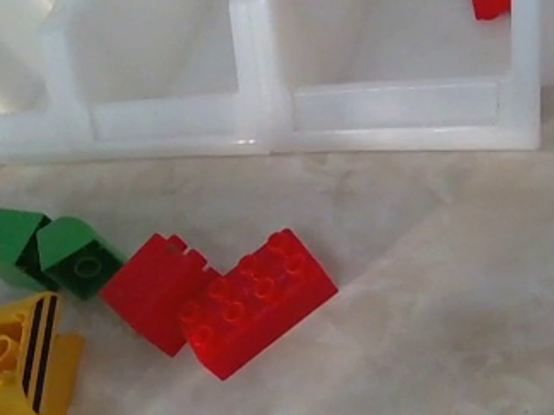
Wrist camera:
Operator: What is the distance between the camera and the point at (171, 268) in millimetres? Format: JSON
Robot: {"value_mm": 294}
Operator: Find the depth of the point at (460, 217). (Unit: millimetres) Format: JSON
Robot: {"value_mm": 284}
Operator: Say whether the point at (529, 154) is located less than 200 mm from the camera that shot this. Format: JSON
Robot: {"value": false}
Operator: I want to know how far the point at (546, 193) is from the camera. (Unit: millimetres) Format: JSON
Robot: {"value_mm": 273}
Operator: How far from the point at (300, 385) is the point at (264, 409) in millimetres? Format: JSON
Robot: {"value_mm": 18}
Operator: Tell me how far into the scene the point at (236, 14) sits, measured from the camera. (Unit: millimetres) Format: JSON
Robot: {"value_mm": 303}
